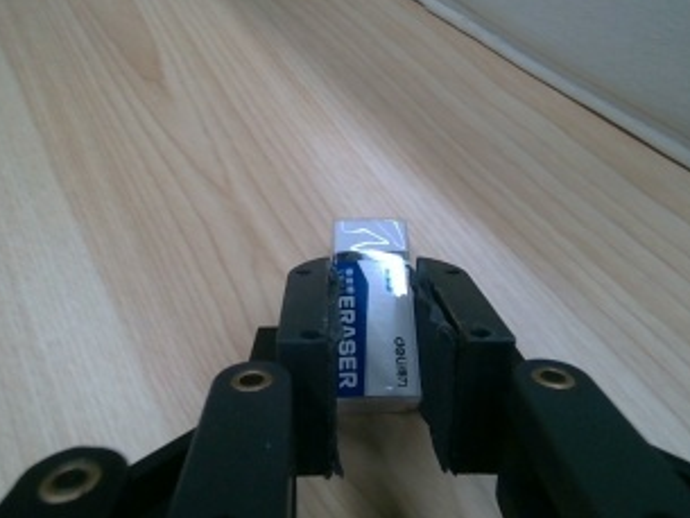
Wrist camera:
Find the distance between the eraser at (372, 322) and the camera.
86 millimetres
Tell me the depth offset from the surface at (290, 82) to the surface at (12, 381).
-51 millimetres
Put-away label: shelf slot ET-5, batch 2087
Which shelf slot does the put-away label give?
The label gives shelf slot ET-5.
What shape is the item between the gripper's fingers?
A rectangular block
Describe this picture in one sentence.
A black two-fingered gripper holds a wrapped blue and white eraser above or on a light wood-grain surface.
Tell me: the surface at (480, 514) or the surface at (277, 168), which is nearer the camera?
the surface at (480, 514)
